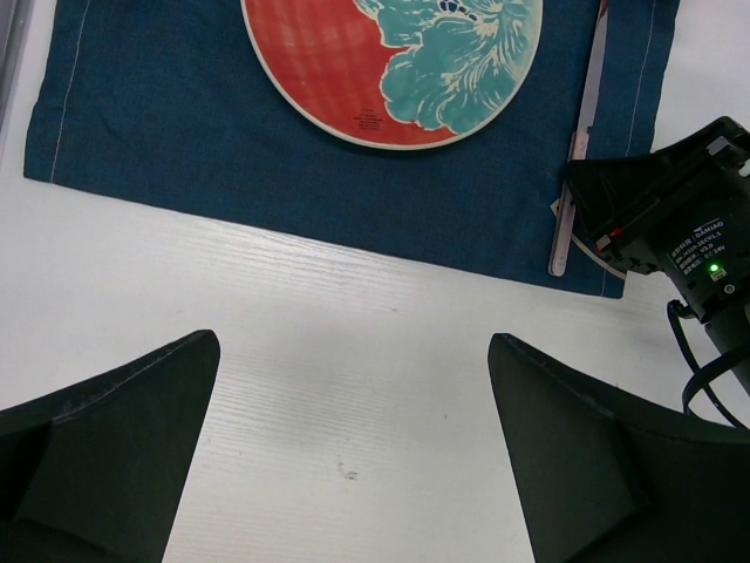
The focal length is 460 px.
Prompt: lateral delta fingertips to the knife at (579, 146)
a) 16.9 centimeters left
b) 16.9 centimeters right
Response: b)

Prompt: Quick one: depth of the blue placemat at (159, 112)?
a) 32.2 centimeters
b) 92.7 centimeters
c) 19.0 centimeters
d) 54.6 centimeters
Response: a)

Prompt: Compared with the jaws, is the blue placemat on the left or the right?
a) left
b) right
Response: a)

